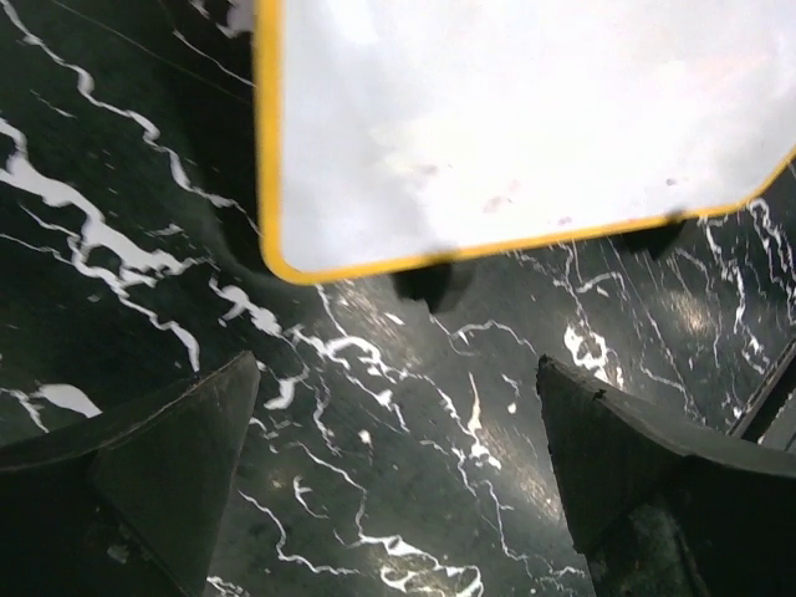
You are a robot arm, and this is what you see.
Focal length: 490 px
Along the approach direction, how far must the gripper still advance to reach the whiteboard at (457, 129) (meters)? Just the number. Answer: 0.071
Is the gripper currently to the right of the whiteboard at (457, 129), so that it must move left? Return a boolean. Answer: False
